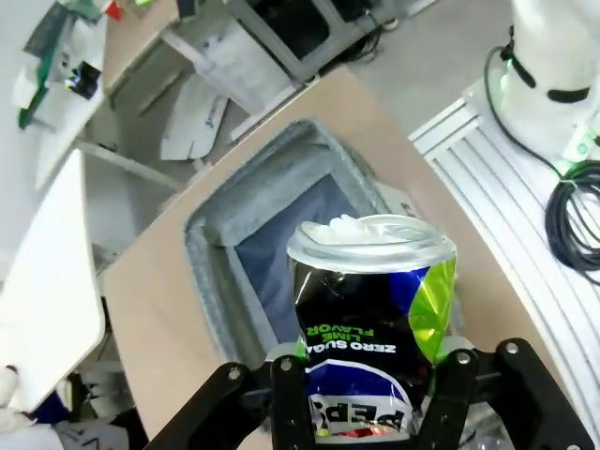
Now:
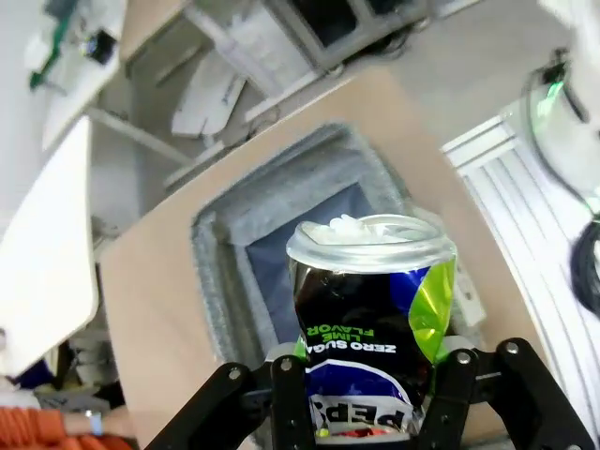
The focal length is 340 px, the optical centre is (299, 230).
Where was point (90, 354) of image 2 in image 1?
[103, 387]
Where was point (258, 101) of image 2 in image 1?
[241, 120]
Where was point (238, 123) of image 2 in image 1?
[224, 143]
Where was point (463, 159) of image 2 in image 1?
[431, 144]
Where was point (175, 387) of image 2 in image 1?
[184, 388]
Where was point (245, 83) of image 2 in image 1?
[227, 104]
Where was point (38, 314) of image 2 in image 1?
[49, 342]
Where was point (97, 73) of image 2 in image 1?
[83, 106]
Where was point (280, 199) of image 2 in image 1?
[262, 198]
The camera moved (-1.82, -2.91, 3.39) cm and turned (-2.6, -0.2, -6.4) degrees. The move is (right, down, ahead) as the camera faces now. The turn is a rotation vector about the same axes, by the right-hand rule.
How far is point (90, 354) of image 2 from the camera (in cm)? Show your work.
Same point in image 1: (103, 387)
Lens distortion: too large to triangulate
Estimated depth ≈ 157.6 cm
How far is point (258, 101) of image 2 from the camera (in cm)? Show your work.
Same point in image 1: (241, 120)
Lens distortion: too large to triangulate
Estimated depth ≈ 166.7 cm
